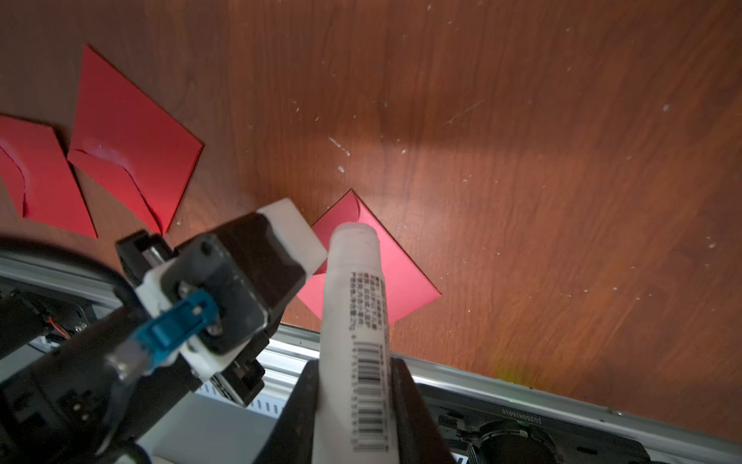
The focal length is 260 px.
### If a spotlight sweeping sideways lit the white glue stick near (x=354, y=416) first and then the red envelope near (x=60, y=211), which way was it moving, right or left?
left

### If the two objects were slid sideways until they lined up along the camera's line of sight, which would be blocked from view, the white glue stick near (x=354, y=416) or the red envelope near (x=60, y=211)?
the red envelope

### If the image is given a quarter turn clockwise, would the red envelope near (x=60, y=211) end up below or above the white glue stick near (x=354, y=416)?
above

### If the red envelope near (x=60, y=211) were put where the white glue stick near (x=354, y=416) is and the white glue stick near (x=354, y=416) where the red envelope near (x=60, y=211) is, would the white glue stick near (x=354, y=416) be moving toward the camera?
no

